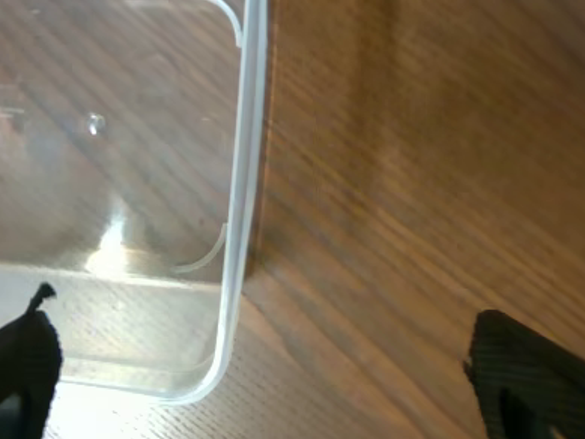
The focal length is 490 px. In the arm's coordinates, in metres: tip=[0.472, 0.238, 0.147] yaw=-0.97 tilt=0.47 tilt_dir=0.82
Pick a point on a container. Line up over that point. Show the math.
Container: at (26, 38)
Where the gripper would land: (294, 248)
Error right in the picture: about -0.147 m
Error up in the picture: about 0.111 m
Picture right, in the arm's axes = (cos(yaw), sin(yaw)) = (cos(-0.97), sin(-0.97)) = (0.565, -0.825)
Picture up, in the arm's axes = (-sin(yaw), cos(yaw)) = (0.825, 0.565)
Move = error right * picture right + error up * picture up = -0.147 * (0.565, -0.825) + 0.111 * (0.825, 0.565) = (0.009, 0.184) m
New position = tip + move = (0.472, 0.238) + (0.009, 0.184) = (0.481, 0.422) m
Length of the move = sqrt(0.009^2 + 0.184^2) = 0.184 m
Lined up already (within 0.02 m)? 0.184 >= 0.02, so no
